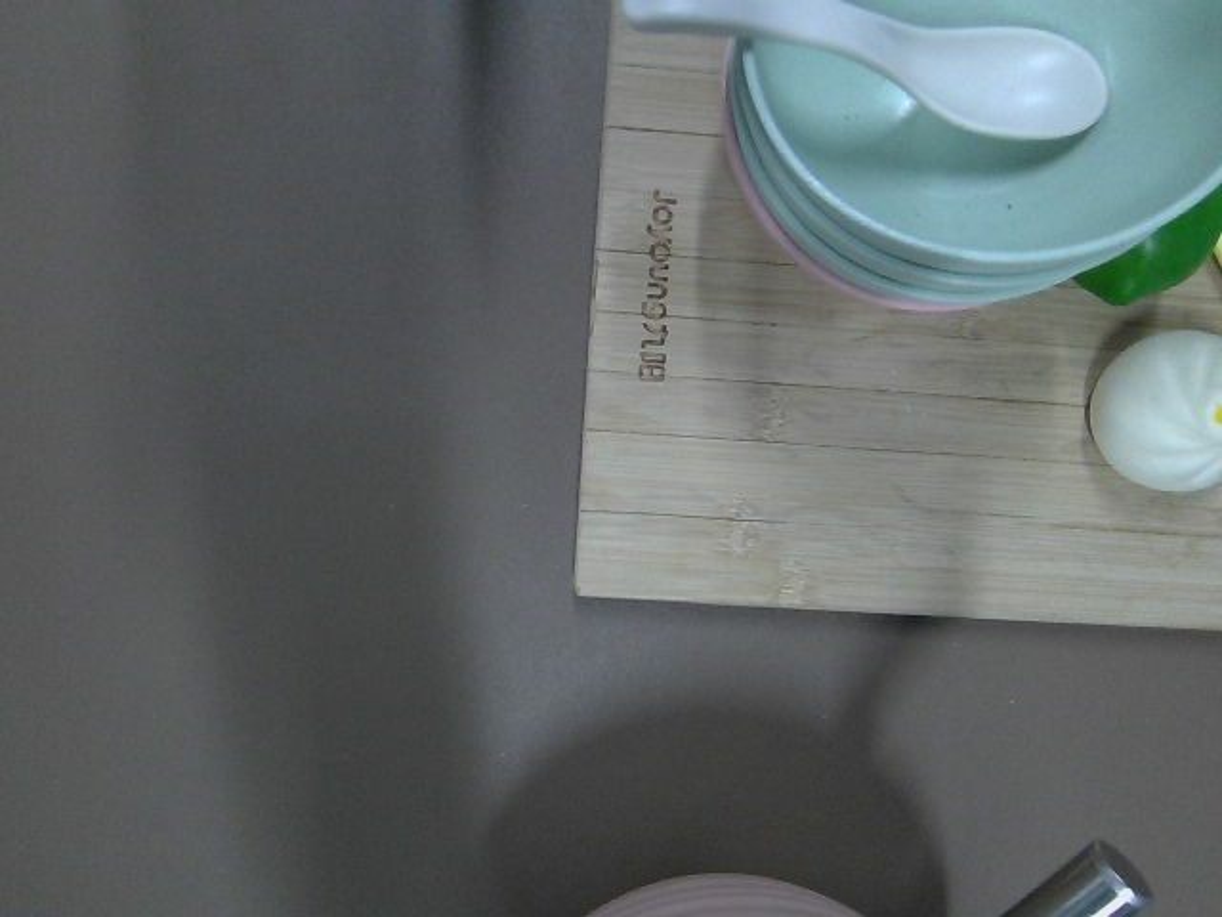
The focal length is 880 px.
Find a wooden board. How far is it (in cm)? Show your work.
Location: (825, 449)
Opposite edges: (591, 308), (1131, 341)
Apparent span = sqrt((1131 - 591)^2 + (341 - 308)^2) = 541 px
Actual span ≈ 20.9 cm
Distance = focal length * actual span / apparent span = 880 * 20.9 / 541 = 34.0 cm
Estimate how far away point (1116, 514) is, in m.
0.346
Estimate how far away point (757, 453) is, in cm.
33.7
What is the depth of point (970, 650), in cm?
36.4
